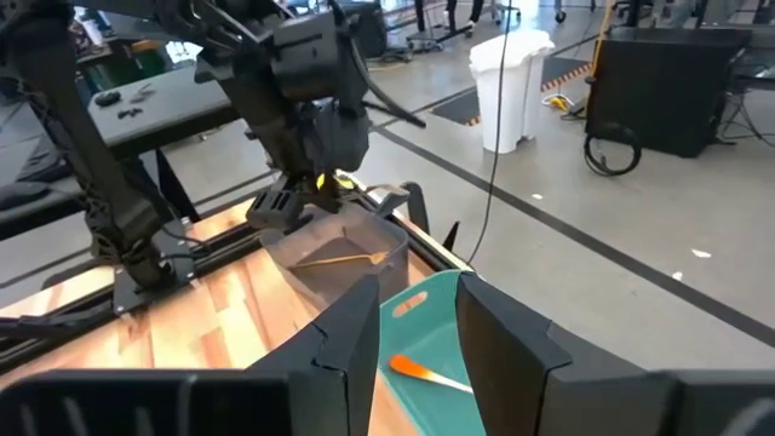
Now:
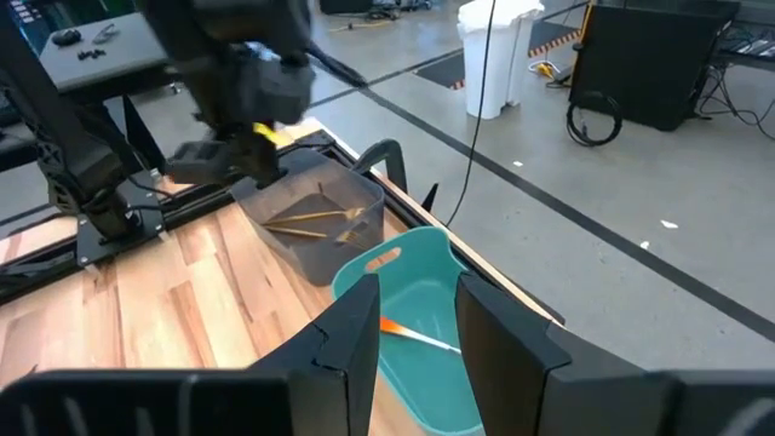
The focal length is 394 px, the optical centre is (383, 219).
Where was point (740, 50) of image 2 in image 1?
[758, 75]
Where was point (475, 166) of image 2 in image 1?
[494, 201]
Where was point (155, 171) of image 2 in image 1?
[186, 219]
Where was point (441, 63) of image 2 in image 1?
[455, 101]
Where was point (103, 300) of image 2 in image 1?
[137, 349]
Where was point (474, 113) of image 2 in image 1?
[490, 148]
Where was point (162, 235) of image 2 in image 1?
[194, 282]
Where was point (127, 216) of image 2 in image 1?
[161, 264]
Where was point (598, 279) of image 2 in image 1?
[630, 312]
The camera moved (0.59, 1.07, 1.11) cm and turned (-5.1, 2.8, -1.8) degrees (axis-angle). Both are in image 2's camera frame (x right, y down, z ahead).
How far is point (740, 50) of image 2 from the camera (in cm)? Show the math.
In image 1: (758, 75)
Lens distortion: small
Without the rotation = (758, 75) rotated by (5.1, -2.8, 1.8) degrees = (740, 53)
Shift in y = 53 - 50 = 3 px, too small to triangulate
Depth by eye ≈ 189.7 cm
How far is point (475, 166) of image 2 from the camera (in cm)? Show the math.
In image 1: (494, 201)
Lens distortion: small
Without the rotation = (494, 201) rotated by (5.1, -2.8, 1.8) degrees = (475, 169)
Shift in y = 169 - 166 = 3 px, too small to triangulate
Depth by eye ≈ 206.1 cm
